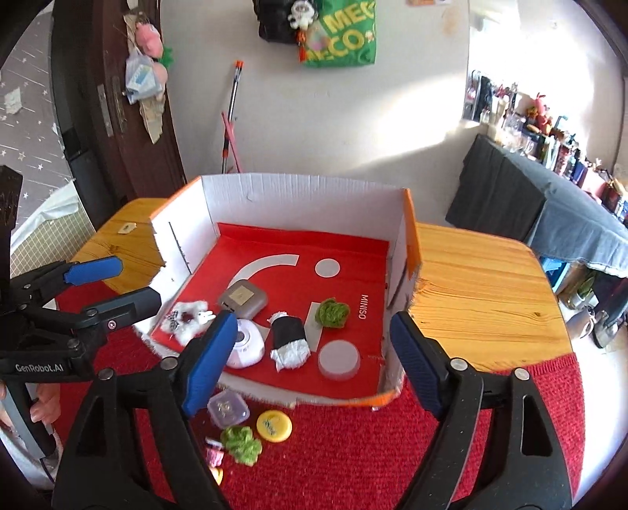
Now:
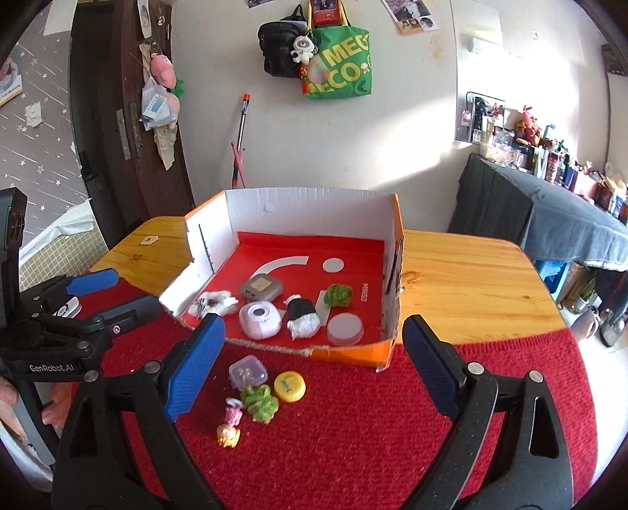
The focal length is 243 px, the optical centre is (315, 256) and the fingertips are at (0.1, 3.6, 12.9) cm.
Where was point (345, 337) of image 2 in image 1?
[339, 371]
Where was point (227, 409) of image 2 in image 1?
[207, 449]
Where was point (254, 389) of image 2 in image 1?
[234, 432]
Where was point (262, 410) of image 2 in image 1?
[244, 456]
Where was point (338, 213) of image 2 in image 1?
[336, 205]
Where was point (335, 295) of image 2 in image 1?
[328, 316]
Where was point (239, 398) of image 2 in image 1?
[219, 440]
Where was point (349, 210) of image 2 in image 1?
[350, 202]
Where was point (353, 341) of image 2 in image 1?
[348, 377]
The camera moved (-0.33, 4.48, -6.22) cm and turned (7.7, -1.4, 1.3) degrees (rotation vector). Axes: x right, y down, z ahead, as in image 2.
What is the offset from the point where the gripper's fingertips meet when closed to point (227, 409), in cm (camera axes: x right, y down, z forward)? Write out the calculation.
Same point in image 1: (207, 449)
Lens distortion: too large to triangulate
Depth by eye ~ 18.8 cm
Right of the camera ~ -8.5 cm
Down from the camera ~ 14.8 cm
From the fingertips = (right, down, depth) - fingertips = (-8.5, 14.8, 18.8) - (0.1, 3.6, 12.9) = (-8.6, 11.2, 5.9) cm
Between the fingers? no
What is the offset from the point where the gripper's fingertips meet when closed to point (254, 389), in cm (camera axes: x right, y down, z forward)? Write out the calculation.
Same point in image 1: (234, 432)
Lens distortion: too large to triangulate
Depth by eye ~ 20.7 cm
Right of the camera ~ -5.9 cm
Down from the camera ~ 13.1 cm
From the fingertips = (right, down, depth) - fingertips = (-5.9, 13.1, 20.7) - (0.1, 3.6, 12.9) = (-6.0, 9.5, 7.8) cm
Between the fingers? no
